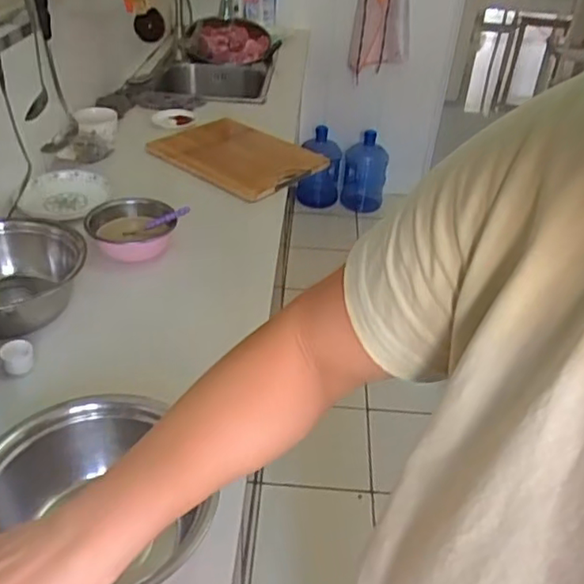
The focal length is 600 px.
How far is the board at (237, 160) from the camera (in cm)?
147.8
